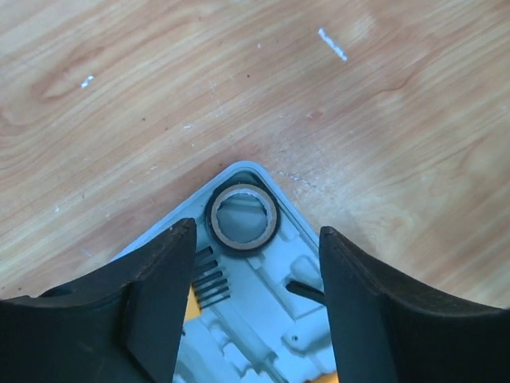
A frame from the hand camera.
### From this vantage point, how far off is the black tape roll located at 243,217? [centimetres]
The camera is 21.5cm from the black tape roll located at 243,217.

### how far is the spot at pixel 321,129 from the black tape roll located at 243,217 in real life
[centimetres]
Roughly 7.6cm in a straight line.

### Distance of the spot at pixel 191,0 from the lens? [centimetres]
Depth: 21.9cm.

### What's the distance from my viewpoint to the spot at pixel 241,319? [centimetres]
The depth is 21.8cm.

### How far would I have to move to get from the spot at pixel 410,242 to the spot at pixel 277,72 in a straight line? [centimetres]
Estimated: 14.3cm.

